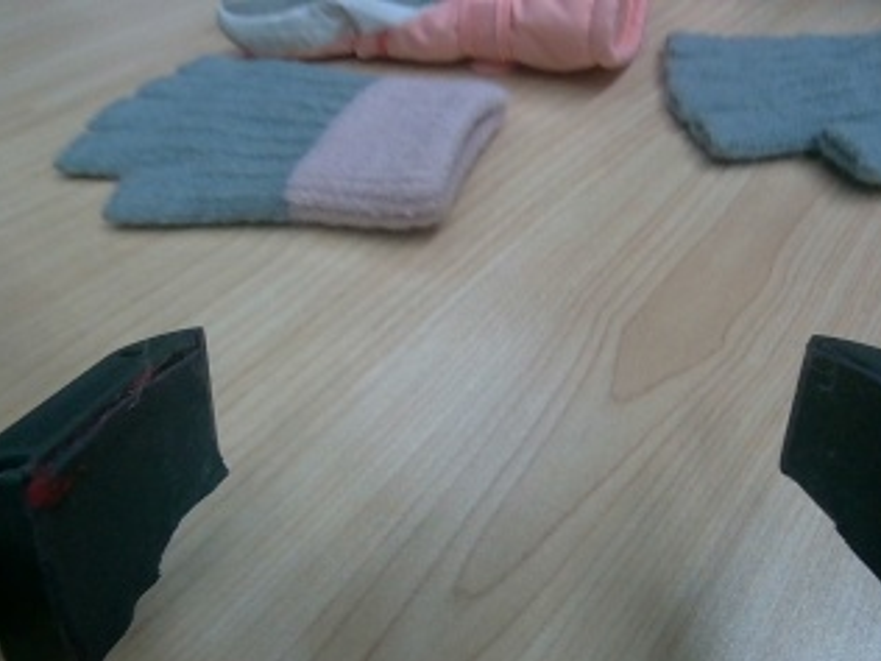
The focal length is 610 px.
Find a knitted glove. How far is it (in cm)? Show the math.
Position in the image: (249, 140)
Opposite edges: (76, 139), (486, 144)
Apparent span = sqrt((486 - 76)**2 + (144 - 139)**2) = 410 px
Actual span ~ 15.8 cm
Depth = focal length * actual span / apparent span = 610 * 15.8 / 410 = 23.5 cm
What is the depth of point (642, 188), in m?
0.202
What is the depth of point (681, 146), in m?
0.218
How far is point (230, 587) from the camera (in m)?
0.120
